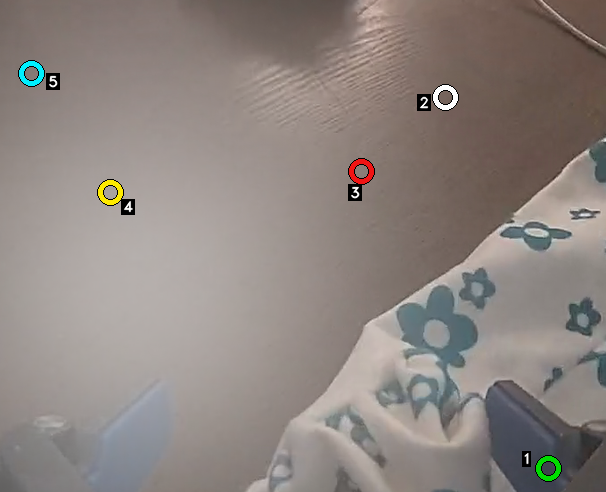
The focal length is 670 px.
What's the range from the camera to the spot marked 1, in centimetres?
10.3 centimetres

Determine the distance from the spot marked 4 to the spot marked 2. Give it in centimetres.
17.3 centimetres

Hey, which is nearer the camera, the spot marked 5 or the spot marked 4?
the spot marked 4

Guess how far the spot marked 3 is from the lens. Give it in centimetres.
28.6 centimetres

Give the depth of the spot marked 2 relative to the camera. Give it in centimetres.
32.7 centimetres

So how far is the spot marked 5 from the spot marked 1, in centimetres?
31.4 centimetres

